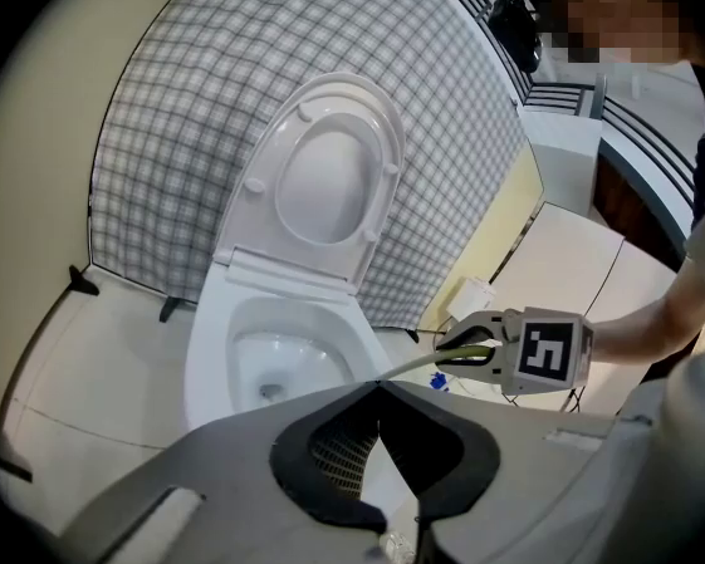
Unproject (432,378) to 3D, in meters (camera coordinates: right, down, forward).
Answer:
(0.499, 0.615, 1.058)

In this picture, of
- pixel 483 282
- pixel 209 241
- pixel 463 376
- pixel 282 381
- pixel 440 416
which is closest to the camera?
pixel 440 416

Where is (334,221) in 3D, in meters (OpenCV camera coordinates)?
(-0.048, -0.162, 0.498)

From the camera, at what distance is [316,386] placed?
461mm

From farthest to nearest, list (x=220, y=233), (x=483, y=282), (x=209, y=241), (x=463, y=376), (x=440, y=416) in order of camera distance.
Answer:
1. (x=483, y=282)
2. (x=209, y=241)
3. (x=220, y=233)
4. (x=463, y=376)
5. (x=440, y=416)

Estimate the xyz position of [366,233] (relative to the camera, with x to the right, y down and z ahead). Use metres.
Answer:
(0.035, -0.129, 0.488)

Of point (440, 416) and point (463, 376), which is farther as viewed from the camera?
point (463, 376)

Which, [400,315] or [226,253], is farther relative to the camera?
[400,315]

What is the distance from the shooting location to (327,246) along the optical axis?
0.46m

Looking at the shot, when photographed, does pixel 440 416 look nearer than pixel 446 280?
Yes

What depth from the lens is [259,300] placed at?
1.215 ft

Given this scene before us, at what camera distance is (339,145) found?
0.42 metres

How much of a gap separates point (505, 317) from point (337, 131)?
522 mm

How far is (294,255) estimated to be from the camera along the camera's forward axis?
442 millimetres

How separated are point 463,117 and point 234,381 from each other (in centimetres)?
128.1

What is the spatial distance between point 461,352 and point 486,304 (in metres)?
1.25

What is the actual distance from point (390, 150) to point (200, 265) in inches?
29.61

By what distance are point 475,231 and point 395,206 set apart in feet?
2.37

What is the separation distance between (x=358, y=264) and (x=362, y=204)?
0.17 meters

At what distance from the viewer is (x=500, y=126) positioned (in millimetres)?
728

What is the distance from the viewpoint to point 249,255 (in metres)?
0.40

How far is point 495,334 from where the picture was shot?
0.636ft

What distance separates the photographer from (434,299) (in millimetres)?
1319
